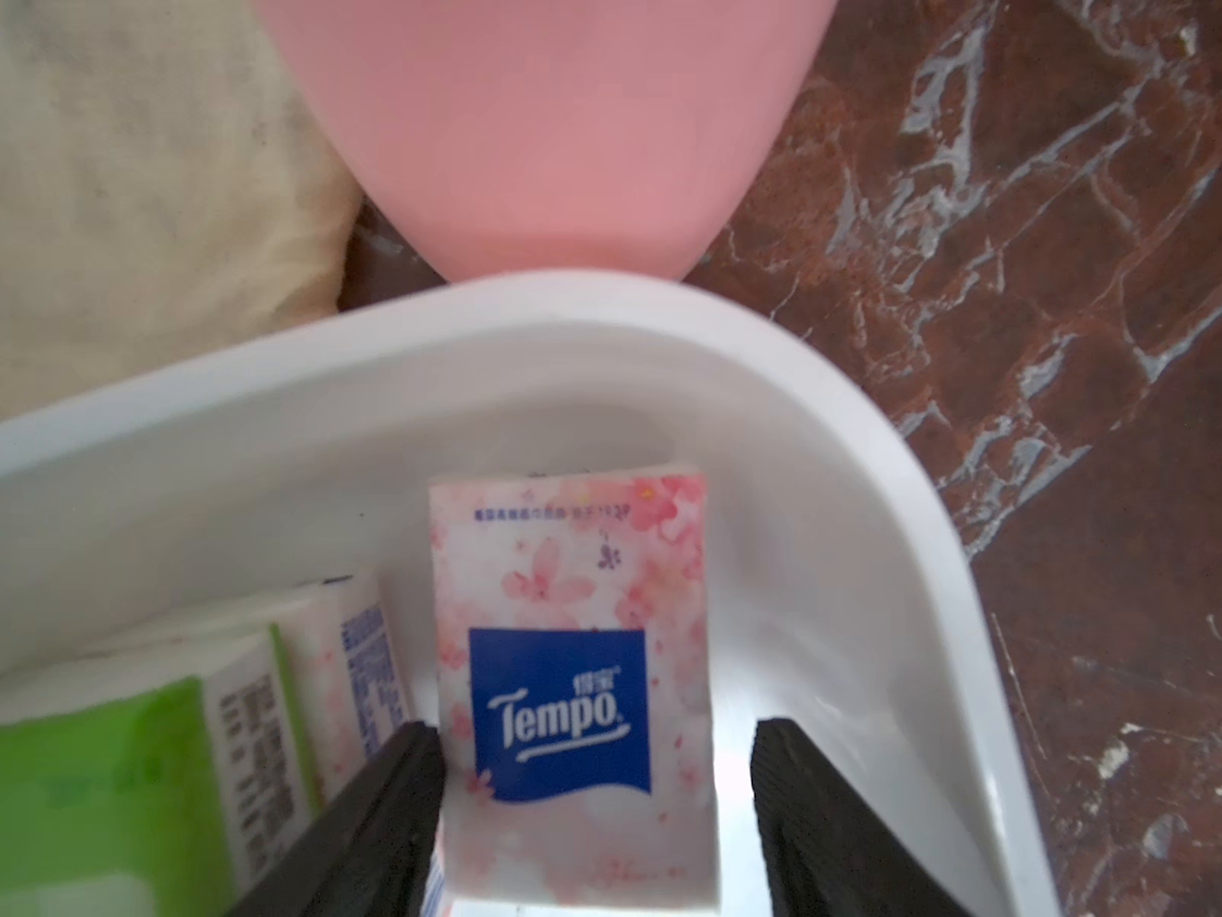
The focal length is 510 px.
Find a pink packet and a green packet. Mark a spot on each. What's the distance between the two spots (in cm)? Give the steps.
Pink packet: at (570, 562), depth ≈ 9.2 cm
Green packet: at (106, 785), depth ≈ 6.4 cm
Gap across the image ≈ 6.0 cm
Depth gap = 9.2 - 6.4 = 2.8 cm
Total distance = sqrt(gap across the image^2 + depth gap^2) = sqrt(6.0^2 + 2.8^2) = 6.6 cm
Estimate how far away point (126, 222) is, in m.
0.12
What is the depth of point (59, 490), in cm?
6.7
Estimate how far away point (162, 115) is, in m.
0.12
